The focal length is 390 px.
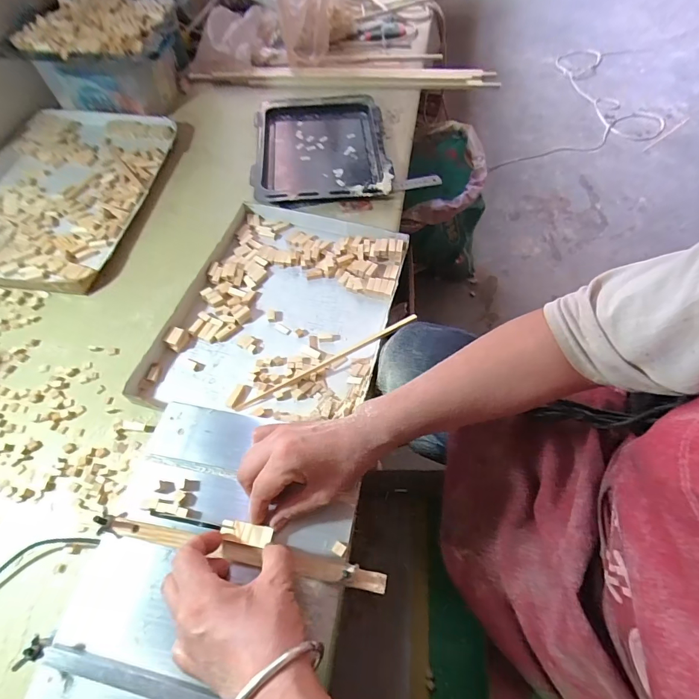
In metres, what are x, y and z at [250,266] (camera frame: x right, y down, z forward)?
(-0.162, -0.137, 0.649)

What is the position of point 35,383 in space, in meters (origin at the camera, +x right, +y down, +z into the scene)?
(-0.437, 0.047, 0.550)

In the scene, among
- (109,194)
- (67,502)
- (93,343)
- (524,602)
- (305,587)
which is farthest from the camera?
(109,194)

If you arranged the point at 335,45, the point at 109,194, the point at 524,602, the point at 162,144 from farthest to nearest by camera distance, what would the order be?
1. the point at 335,45
2. the point at 162,144
3. the point at 109,194
4. the point at 524,602

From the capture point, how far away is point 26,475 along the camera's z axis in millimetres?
484

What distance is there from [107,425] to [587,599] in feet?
1.878

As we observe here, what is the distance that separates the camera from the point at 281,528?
1.203 feet

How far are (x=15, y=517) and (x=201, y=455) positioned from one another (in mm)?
256

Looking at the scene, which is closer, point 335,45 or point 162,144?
point 162,144

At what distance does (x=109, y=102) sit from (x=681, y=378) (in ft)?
3.583

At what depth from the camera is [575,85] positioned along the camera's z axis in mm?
2225

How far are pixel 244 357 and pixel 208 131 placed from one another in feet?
1.914

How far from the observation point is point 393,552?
0.715 m

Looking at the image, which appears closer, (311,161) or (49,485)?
(49,485)

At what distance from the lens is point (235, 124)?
87.5cm

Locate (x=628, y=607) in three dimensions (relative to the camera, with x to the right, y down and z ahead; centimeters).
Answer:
(21.3, 19.7, 30.1)

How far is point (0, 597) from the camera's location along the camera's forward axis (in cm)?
41.9

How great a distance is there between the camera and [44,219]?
2.328 feet

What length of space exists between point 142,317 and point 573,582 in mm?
637

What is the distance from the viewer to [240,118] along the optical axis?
88.8 cm

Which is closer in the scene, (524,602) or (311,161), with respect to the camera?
(524,602)

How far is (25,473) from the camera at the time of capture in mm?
485

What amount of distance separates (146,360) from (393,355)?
335 mm
